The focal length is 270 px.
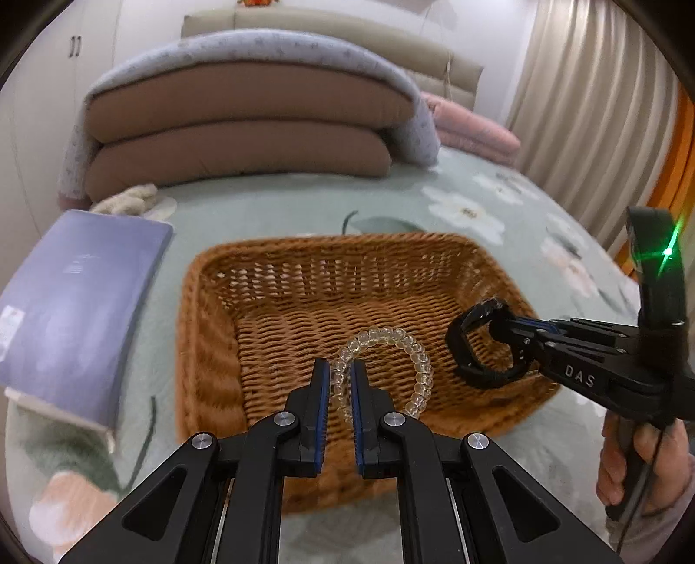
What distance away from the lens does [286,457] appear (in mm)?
62

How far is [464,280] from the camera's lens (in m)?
0.276

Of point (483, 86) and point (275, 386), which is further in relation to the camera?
point (483, 86)

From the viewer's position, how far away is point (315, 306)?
0.243 metres

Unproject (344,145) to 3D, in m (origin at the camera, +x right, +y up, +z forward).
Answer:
(0.005, 0.285, 0.451)

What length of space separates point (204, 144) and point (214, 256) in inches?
12.03

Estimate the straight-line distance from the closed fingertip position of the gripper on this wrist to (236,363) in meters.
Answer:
0.095

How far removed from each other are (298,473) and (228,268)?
0.572 feet

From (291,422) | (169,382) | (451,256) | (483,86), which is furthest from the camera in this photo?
(483,86)

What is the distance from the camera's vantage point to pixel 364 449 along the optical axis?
6.5 centimetres

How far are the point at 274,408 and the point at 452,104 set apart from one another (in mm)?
1342

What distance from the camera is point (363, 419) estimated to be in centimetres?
7.6

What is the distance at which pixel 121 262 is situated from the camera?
0.213 m

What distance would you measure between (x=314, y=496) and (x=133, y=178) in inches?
20.04

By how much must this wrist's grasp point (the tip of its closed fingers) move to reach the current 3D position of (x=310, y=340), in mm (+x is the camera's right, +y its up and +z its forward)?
(-25, 0, 81)

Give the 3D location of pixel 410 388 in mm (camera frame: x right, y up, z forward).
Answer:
(54, -72, 197)

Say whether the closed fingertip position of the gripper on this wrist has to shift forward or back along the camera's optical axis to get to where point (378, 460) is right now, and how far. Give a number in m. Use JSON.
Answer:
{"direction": "back", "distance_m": 0.069}

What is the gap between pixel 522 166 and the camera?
5.150ft

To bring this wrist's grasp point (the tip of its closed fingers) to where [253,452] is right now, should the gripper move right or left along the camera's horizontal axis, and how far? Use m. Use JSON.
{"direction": "left", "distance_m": 0.022}

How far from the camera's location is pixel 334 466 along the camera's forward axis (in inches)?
4.51

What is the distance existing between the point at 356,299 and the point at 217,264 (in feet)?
0.427

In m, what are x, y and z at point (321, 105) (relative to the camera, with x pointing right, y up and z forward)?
(-0.036, 0.343, 0.392)

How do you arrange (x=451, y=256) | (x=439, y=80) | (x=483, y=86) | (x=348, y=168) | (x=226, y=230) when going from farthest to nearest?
1. (x=483, y=86)
2. (x=439, y=80)
3. (x=348, y=168)
4. (x=226, y=230)
5. (x=451, y=256)

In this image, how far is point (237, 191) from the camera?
0.392m

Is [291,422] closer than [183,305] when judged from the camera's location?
Yes

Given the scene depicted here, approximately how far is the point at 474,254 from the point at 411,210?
208 millimetres

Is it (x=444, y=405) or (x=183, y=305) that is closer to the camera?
(x=183, y=305)
